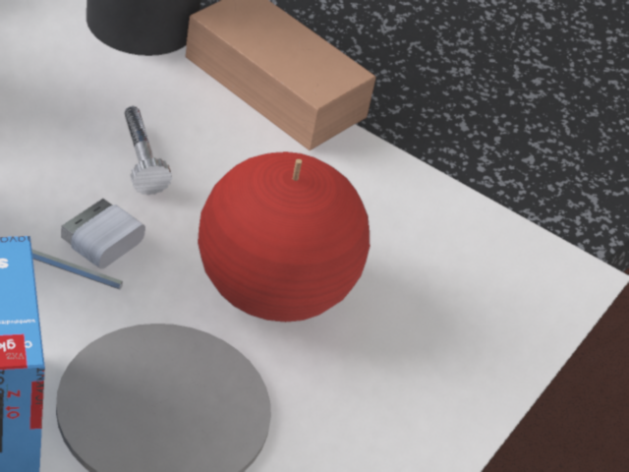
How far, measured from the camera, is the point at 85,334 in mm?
688

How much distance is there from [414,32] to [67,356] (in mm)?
307

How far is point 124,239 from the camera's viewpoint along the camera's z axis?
2.355 ft

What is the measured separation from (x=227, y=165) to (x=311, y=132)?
4.5cm

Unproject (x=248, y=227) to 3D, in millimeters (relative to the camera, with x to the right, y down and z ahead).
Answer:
(-28, -4, 665)

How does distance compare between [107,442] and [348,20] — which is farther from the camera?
[348,20]

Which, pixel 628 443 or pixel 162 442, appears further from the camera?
pixel 628 443

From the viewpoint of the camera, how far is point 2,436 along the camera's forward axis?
1.981ft

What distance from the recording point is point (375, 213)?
30.34 inches

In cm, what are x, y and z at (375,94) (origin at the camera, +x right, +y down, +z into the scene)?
(3.2, -7.4, 83.8)

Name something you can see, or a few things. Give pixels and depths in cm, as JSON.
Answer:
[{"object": "coaster", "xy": [162, 403], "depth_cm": 66.3}, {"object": "bolt", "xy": [147, 166], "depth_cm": 74.3}]

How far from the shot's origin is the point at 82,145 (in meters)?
0.77

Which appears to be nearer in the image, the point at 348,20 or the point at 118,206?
the point at 118,206

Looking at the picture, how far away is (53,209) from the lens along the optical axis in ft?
2.42

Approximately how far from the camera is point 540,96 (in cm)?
85.8

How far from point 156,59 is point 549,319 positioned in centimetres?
24.9

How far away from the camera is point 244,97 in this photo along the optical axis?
813 millimetres
